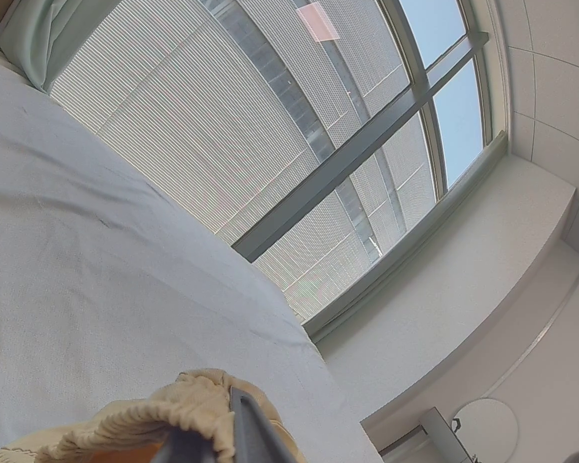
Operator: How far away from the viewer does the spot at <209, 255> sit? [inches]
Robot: approximately 35.6 in
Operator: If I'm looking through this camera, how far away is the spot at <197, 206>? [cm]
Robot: approximately 128.2 cm
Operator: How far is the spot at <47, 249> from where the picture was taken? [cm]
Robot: approximately 23.9 cm
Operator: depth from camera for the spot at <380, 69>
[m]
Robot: approximately 1.463 m
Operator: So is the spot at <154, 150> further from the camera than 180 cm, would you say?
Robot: nope
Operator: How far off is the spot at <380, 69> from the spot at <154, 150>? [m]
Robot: approximately 1.383 m
